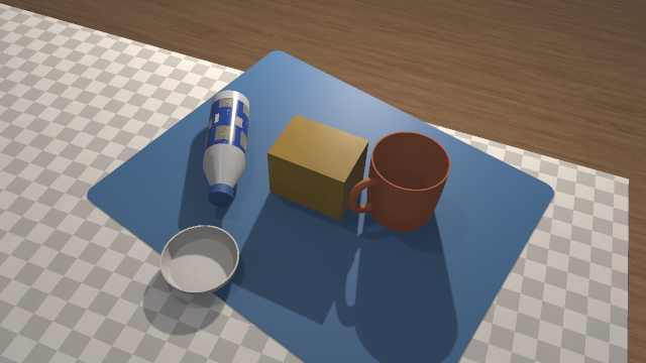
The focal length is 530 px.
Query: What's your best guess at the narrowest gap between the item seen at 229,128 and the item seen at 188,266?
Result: 34 millimeters
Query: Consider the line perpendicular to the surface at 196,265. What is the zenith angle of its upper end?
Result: 0°
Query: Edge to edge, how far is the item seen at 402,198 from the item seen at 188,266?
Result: 138 millimeters
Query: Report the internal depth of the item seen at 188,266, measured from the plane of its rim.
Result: 17 millimeters
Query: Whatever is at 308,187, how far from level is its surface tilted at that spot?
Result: 90°
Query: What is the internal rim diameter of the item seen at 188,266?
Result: 84 millimeters
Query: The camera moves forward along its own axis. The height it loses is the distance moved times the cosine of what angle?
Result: 39°
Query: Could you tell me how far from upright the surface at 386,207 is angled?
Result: 2°
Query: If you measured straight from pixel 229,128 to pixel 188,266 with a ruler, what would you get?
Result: 186 millimeters
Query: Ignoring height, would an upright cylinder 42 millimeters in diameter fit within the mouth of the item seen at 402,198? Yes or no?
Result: yes
